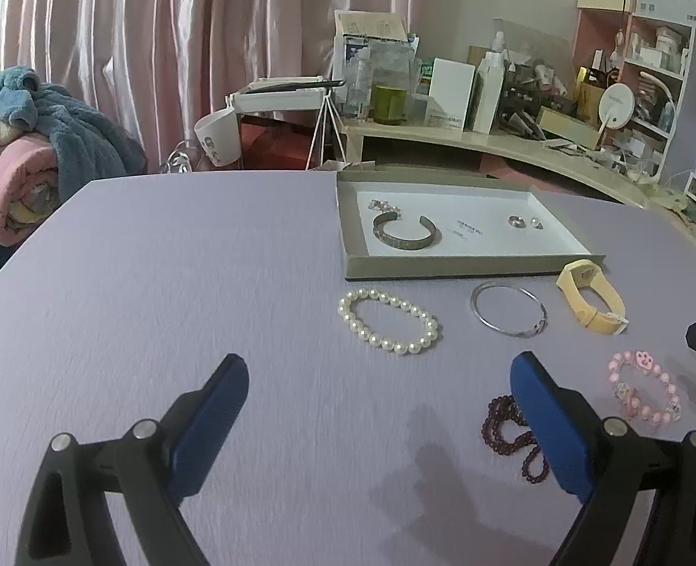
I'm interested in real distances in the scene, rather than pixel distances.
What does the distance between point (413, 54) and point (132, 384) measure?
0.89m

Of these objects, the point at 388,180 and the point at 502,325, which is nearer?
the point at 502,325

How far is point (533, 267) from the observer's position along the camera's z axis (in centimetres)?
30.8

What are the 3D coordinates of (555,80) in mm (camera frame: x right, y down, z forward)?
(733, -731, 906)

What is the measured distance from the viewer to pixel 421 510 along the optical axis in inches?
6.10

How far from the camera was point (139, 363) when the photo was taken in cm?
21.9

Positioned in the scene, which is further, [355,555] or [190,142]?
[190,142]

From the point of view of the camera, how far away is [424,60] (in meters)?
0.76

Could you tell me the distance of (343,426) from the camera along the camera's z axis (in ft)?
0.65

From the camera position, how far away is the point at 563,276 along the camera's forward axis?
0.28 metres

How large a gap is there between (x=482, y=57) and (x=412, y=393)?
1172 mm

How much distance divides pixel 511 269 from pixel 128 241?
1.375 ft

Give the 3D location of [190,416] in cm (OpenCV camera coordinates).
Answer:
(-4.1, 3.4, 7.6)

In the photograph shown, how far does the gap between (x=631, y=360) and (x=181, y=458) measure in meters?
0.33

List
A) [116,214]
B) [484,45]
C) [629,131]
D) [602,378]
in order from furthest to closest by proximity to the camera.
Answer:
[484,45] → [629,131] → [116,214] → [602,378]

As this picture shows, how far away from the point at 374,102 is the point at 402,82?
0.10 meters

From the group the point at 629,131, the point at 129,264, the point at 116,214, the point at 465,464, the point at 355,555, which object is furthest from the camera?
the point at 629,131

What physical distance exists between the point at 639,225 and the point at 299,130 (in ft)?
2.79

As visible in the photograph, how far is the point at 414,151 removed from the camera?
842mm

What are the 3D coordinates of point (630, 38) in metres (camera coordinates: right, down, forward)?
(0.919, -0.813, 0.606)

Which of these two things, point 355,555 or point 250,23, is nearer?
point 355,555

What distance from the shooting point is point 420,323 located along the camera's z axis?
0.869 feet

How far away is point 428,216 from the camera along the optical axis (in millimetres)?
401
